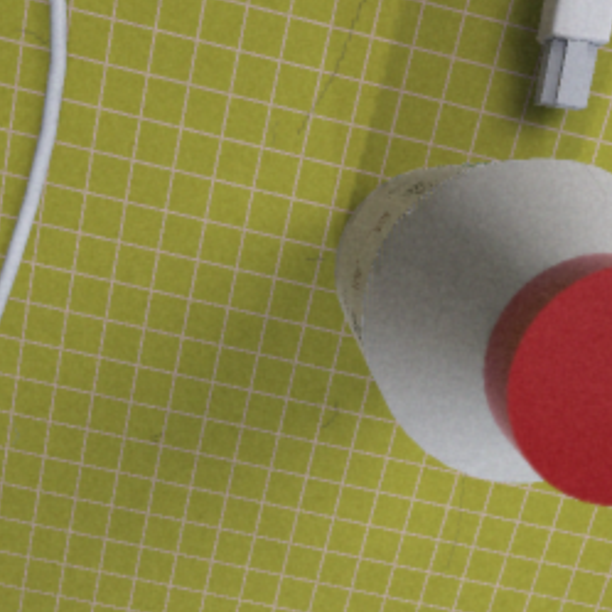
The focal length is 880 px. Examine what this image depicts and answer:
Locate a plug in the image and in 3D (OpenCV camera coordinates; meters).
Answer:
(576, 28), at (0.065, -0.066, 0.228)

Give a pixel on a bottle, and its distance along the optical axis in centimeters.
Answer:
[566,350], 10.5 centimeters

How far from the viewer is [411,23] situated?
0.239 metres

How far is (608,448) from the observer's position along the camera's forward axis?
107mm

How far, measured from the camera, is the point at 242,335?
0.249m

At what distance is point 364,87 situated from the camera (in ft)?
0.791

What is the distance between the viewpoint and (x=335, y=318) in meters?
0.249

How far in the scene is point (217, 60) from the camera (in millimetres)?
239
